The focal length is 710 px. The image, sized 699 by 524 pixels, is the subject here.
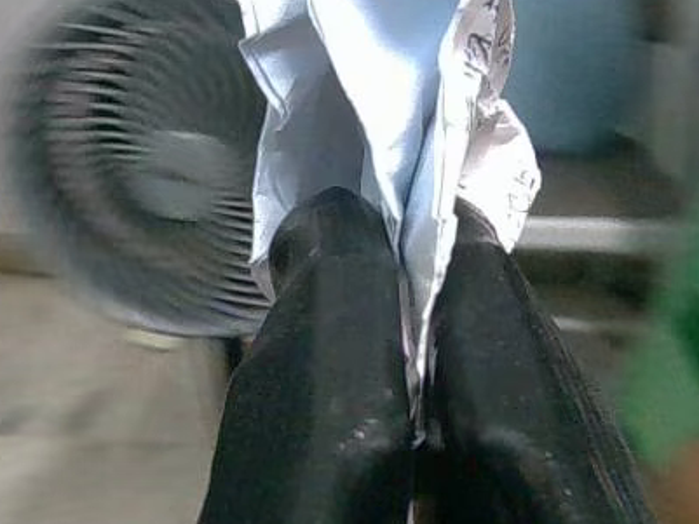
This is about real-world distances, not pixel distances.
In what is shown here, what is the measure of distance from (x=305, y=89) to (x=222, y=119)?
34.9 cm

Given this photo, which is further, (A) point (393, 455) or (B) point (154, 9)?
(B) point (154, 9)

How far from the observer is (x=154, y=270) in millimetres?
490

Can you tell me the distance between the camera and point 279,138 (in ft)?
0.362

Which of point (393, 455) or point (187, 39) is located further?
point (187, 39)

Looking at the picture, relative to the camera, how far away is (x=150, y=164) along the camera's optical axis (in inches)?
17.83

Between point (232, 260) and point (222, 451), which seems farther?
point (232, 260)

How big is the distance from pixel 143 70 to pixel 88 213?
0.351ft

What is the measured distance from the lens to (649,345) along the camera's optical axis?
95.7 cm

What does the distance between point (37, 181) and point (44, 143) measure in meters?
0.028

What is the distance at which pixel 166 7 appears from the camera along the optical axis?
16.46 inches

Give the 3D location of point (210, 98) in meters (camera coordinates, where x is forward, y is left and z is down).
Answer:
(0.439, 0.088, -0.103)

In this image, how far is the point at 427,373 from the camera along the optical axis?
6.7cm

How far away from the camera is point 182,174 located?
1.485 ft

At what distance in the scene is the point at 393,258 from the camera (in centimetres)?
7.3

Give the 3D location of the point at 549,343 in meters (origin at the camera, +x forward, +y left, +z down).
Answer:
(0.066, -0.018, 0.007)

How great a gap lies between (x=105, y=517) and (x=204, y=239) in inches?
25.58

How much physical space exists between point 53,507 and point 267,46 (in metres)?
1.022

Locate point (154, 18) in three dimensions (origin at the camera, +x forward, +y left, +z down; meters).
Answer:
(0.420, 0.120, -0.149)

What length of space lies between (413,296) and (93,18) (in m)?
0.413

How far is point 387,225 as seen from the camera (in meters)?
0.079
